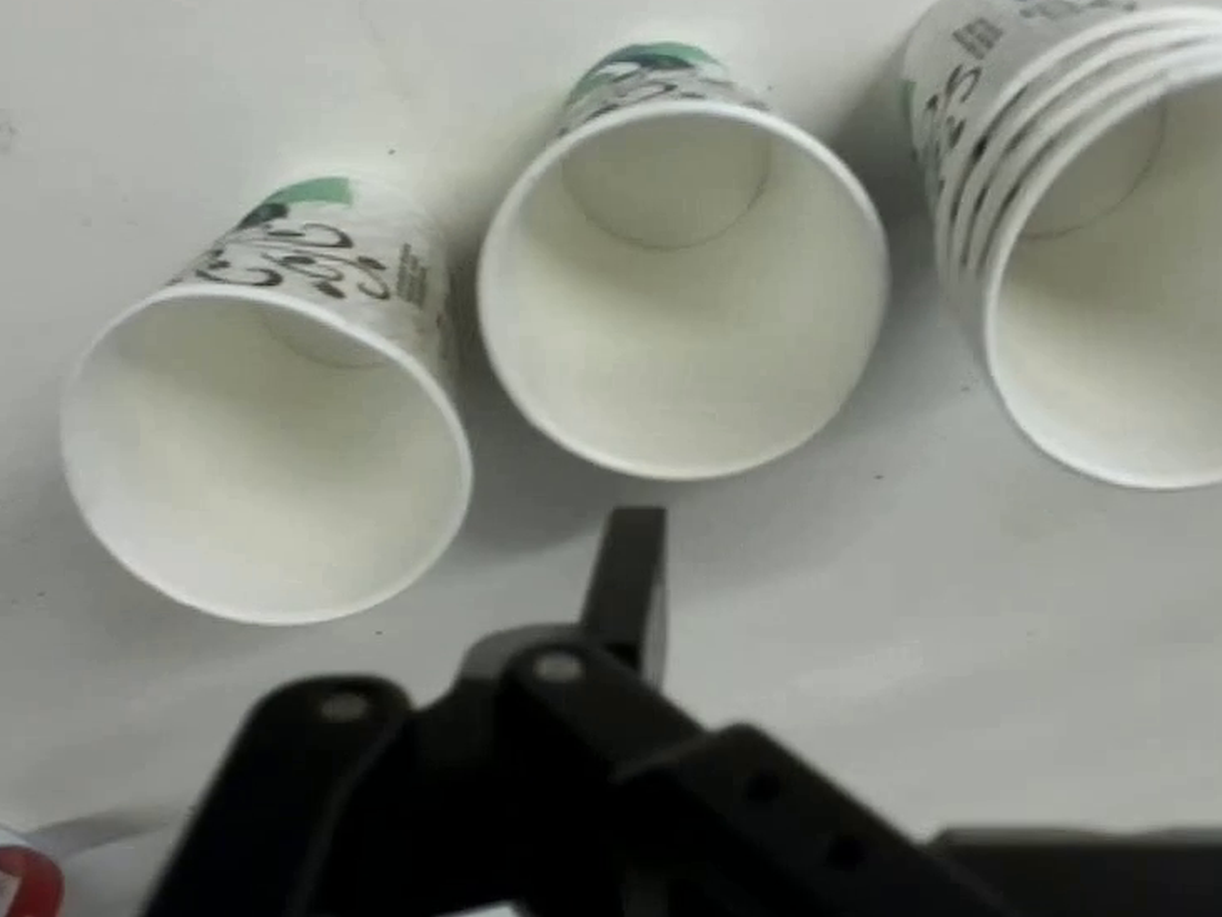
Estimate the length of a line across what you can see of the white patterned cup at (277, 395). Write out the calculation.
True size ≈ 8.4 cm
Edge pixels: (179, 274), (421, 573)
Size in the image = √((421 - 179)² + (573 - 274)²) = 385 px
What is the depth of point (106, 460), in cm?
27.3
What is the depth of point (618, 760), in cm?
10.1
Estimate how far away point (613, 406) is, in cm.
29.4
